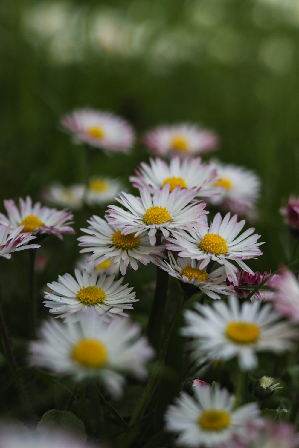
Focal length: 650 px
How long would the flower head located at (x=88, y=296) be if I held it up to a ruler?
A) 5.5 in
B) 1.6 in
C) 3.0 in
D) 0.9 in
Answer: D
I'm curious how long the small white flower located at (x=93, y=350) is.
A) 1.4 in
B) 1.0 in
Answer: B
